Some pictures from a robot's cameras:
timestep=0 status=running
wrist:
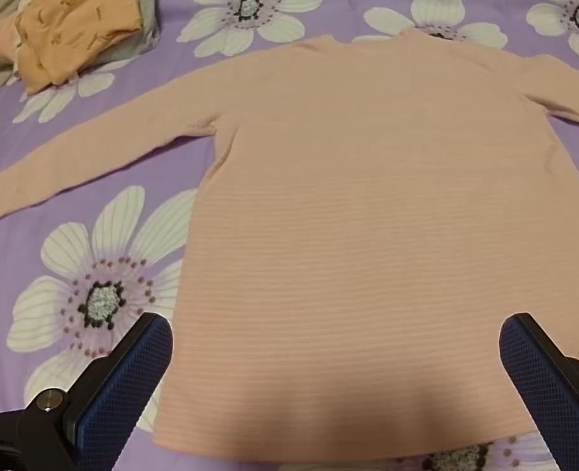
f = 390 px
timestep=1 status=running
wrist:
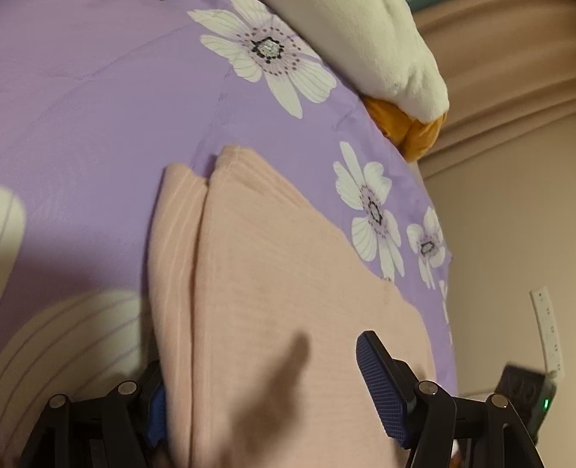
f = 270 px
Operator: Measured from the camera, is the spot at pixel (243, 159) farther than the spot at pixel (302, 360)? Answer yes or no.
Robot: Yes.
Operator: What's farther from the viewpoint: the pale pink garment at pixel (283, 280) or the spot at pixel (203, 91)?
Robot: spot at pixel (203, 91)
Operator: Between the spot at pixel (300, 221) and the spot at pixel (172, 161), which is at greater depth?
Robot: spot at pixel (300, 221)
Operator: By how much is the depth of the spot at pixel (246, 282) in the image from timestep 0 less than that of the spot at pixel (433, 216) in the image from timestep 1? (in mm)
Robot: 291
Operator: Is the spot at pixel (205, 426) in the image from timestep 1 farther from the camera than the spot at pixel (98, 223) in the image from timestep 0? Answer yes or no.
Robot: No.
